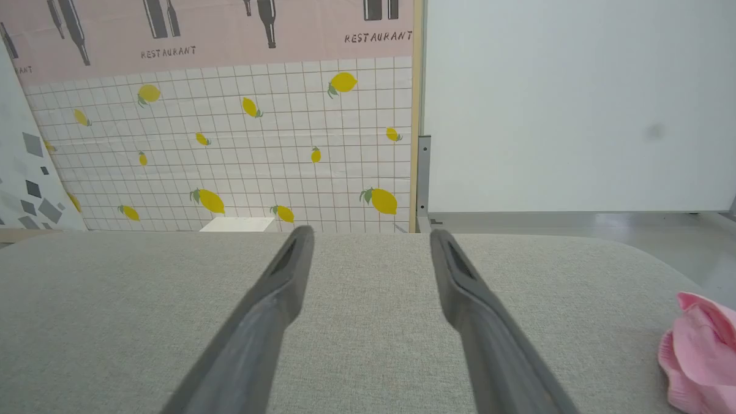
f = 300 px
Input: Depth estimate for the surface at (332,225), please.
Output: 40.4in
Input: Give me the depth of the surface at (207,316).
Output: 11.9in
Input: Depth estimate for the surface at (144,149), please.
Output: 38.5in
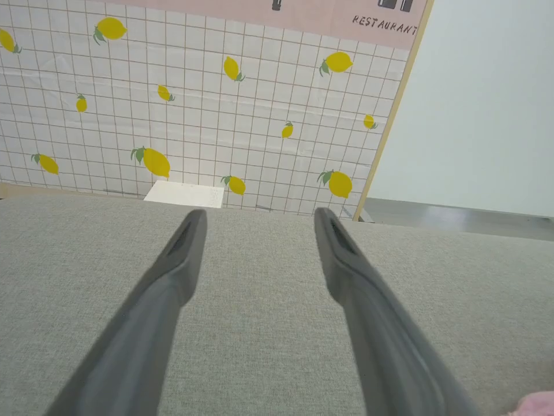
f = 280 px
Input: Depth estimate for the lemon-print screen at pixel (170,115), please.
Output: 31.3in
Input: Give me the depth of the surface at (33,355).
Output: 7.3in
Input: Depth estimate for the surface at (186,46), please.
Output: 28.0in
